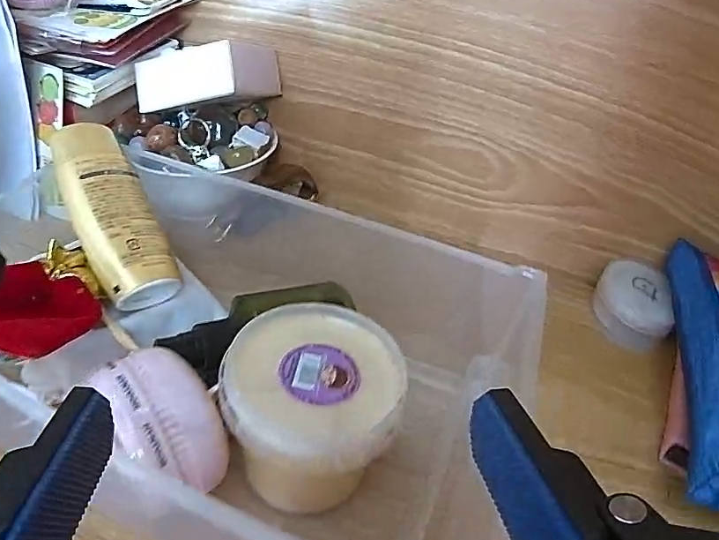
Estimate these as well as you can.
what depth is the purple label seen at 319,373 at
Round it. 19 centimetres.
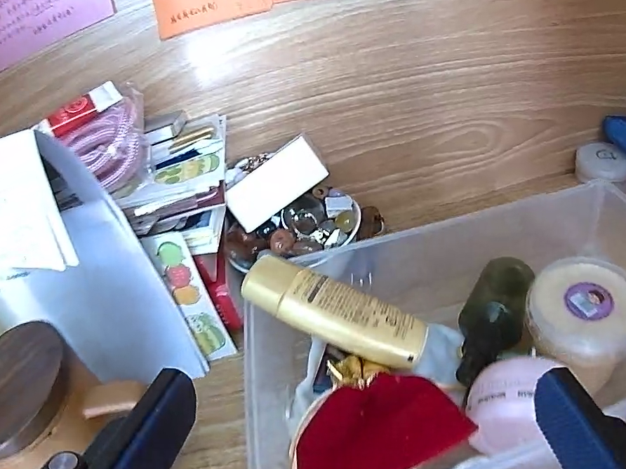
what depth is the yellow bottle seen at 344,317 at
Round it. 22 centimetres.
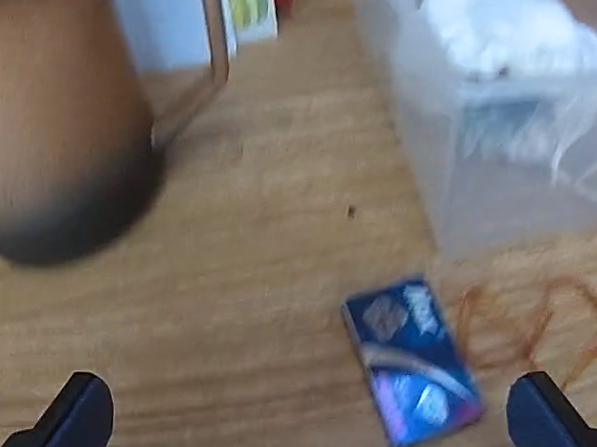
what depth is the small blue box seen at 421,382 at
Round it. 13 centimetres.
